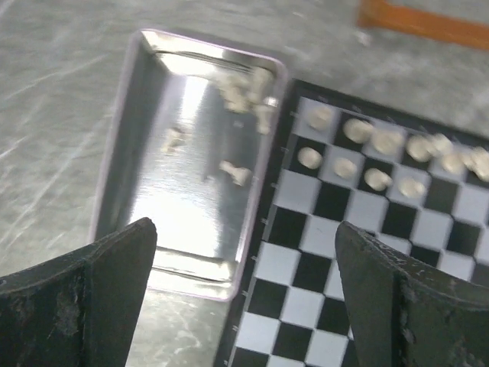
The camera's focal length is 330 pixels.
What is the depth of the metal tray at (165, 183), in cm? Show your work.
Physical span ≈ 21.4 cm
Opposite edges: (154, 287), (214, 40)
Span in the image = sqrt((214 - 154)^2 + (287 - 40)^2) = 254 px
Distance from the camera = focal length * physical span / span in the image = 330 * 21.4 / 254 = 27.8 cm
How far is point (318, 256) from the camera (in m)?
0.288
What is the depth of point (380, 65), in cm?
30.5
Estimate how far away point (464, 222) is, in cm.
29.6
